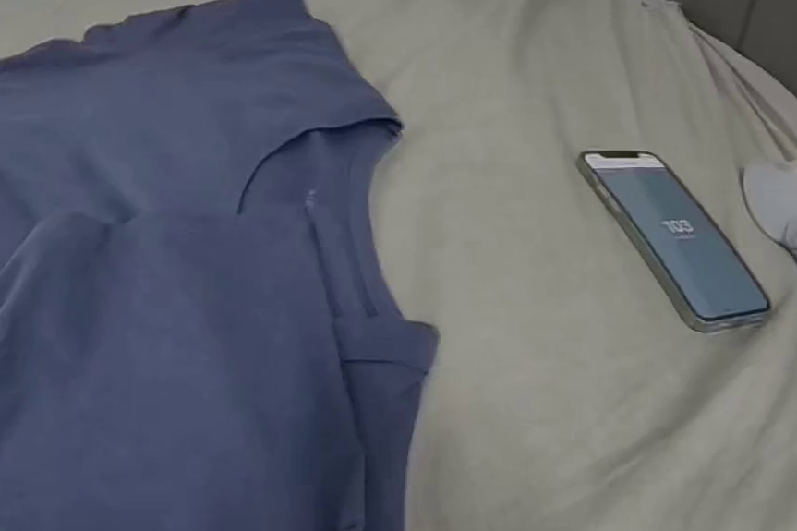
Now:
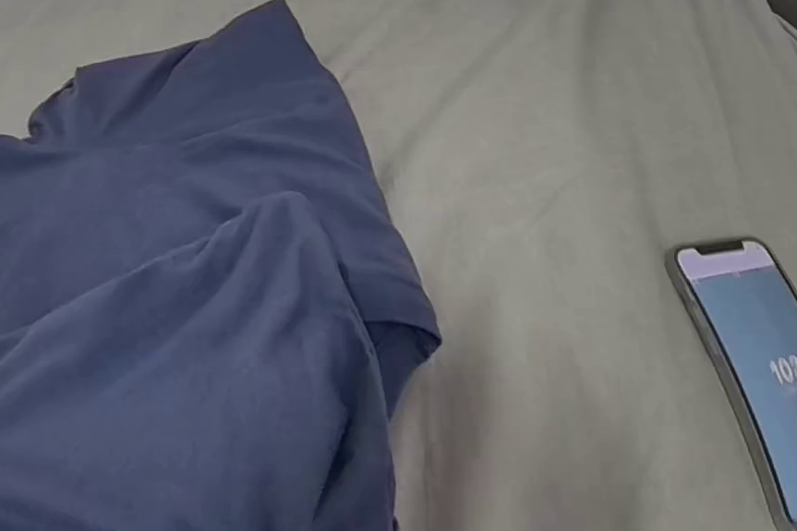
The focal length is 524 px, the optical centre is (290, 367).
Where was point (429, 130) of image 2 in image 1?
[398, 79]
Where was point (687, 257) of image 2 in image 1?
[592, 158]
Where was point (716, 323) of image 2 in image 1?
[617, 194]
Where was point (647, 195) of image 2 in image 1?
[562, 123]
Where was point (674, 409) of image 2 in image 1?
[587, 238]
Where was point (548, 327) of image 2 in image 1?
[488, 187]
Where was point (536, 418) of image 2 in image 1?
[483, 234]
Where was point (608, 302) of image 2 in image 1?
[531, 178]
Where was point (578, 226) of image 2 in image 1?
[508, 137]
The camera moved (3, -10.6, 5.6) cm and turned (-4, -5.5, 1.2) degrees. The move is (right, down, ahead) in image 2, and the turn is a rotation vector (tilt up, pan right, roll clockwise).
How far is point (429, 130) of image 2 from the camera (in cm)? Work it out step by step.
In image 1: (398, 79)
Lens distortion: too large to triangulate
Depth by eye ≈ 26.1 cm
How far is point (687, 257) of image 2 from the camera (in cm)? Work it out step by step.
In image 1: (592, 158)
Lens distortion: too large to triangulate
Depth by eye ≈ 19.9 cm
